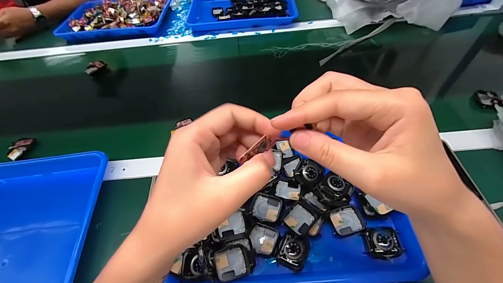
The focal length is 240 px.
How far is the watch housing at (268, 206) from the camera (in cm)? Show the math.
Edges: (252, 204), (280, 213)
Real size ≈ 4.2 cm
Size in pixels = √((280 − 252)² + (213 − 204)²) = 29 px
Depth = focal length × real size / size in pixels = 240 × 4.2 / 29 = 34.8 cm
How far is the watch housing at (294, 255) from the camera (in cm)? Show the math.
Edges: (305, 237), (292, 270)
Real size ≈ 4.6 cm
Size in pixels = √((305 − 292)² + (270 − 237)²) = 35 px
Depth = focal length × real size / size in pixels = 240 × 4.6 / 35 = 31.5 cm
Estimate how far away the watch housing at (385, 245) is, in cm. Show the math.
Edges: (364, 243), (400, 243)
Real size ≈ 4.6 cm
Size in pixels = 400 − 364 = 36 px
Depth = focal length × real size / size in pixels = 240 × 4.6 / 36 = 30.7 cm
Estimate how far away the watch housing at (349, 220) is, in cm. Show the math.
Edges: (332, 226), (360, 214)
Real size ≈ 4.1 cm
Size in pixels = √((360 − 332)² + (226 − 214)²) = 30 px
Depth = focal length × real size / size in pixels = 240 × 4.1 / 30 = 32.8 cm
